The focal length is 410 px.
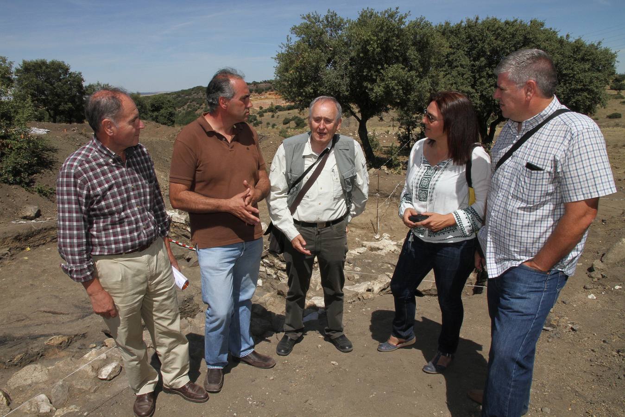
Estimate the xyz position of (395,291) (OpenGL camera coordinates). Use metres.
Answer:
(0.66, -0.66, -3.28)

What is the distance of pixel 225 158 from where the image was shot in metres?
2.81

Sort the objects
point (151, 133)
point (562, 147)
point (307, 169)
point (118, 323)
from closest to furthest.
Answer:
point (562, 147), point (118, 323), point (307, 169), point (151, 133)

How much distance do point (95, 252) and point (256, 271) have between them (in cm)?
116

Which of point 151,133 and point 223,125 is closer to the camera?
point 223,125

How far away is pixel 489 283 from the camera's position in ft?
8.32

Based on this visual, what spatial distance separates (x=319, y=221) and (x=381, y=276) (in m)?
2.38

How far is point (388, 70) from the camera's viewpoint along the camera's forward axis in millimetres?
16172

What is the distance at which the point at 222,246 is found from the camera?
9.32ft

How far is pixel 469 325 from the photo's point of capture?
3.98 m

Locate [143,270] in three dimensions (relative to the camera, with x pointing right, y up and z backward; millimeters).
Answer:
(-1057, -389, -2566)

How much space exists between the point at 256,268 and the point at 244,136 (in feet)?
3.28

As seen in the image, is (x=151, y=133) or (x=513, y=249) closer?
(x=513, y=249)

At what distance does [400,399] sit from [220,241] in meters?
1.69

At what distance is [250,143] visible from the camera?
300 cm

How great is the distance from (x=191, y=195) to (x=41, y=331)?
3.72m

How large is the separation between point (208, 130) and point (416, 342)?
2.53 metres

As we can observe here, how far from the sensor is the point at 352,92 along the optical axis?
57.6 ft

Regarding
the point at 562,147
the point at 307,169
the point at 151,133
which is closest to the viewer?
the point at 562,147

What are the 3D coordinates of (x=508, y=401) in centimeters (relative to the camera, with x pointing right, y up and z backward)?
(108, -106, -226)

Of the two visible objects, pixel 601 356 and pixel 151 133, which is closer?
pixel 601 356

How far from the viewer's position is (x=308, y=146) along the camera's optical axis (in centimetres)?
312

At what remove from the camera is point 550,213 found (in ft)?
6.91
